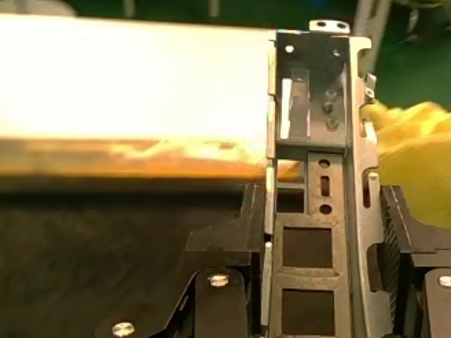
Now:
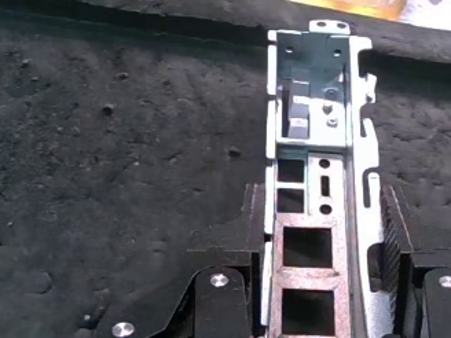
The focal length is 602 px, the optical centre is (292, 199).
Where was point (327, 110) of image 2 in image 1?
moved
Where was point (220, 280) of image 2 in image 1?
on the gripper
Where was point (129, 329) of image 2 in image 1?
on the gripper
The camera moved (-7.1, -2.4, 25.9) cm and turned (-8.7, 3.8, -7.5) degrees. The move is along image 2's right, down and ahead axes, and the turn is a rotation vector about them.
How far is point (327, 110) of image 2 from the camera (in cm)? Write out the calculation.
Match in image 1: it moved, so can't triangulate
Depth: about 17.4 cm
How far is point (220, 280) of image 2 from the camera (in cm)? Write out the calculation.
Match in image 1: it moves with the camera, so can't triangulate
Depth: about 11.3 cm
